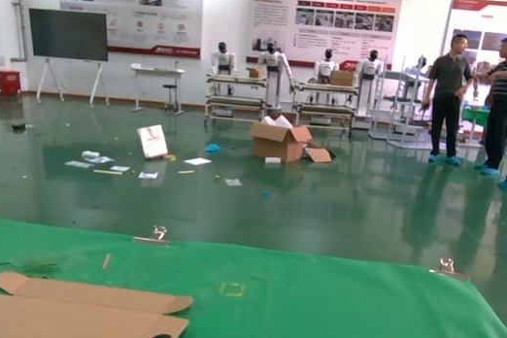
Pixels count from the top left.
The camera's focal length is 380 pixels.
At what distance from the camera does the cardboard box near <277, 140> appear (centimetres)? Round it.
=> 428cm
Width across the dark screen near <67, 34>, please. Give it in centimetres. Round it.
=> 71cm
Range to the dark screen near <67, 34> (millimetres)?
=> 6104mm
